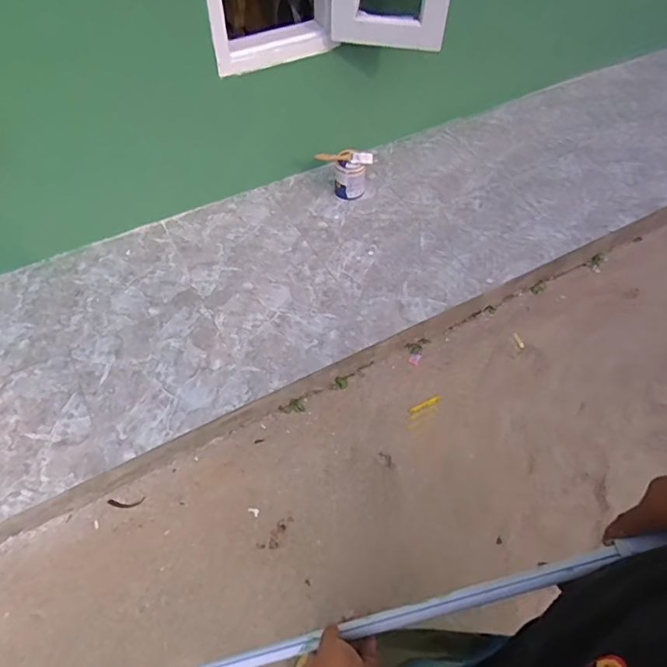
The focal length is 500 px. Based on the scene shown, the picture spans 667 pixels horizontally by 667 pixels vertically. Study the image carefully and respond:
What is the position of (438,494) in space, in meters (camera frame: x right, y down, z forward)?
(0.285, 0.439, 1.361)

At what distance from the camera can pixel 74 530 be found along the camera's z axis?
1.279 meters

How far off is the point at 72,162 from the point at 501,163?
157.2 cm

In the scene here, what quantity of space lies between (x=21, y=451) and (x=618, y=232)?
2.100 meters

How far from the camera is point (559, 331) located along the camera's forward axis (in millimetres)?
1738

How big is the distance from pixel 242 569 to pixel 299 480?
10.30 inches

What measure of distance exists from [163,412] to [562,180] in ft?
5.703

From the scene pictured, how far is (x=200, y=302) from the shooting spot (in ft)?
5.070

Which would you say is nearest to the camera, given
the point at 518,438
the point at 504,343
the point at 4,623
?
the point at 4,623

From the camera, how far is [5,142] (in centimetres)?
145.5

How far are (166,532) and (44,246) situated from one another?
3.483 feet

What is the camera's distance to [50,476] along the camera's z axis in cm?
123.4

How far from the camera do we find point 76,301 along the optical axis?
153.2cm

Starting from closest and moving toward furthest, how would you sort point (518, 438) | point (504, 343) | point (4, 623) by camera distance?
point (4, 623) < point (518, 438) < point (504, 343)

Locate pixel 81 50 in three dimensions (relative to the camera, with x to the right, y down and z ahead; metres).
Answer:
(-0.687, -0.769, 1.361)

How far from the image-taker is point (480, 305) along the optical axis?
5.628ft

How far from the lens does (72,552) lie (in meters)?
1.249

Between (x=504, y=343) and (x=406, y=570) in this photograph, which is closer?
(x=406, y=570)

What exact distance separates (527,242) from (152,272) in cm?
128.2

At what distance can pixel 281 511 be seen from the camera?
1327mm

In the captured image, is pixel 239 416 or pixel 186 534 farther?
pixel 239 416

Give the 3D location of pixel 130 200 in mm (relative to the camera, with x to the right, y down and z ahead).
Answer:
(-716, -469, 1768)
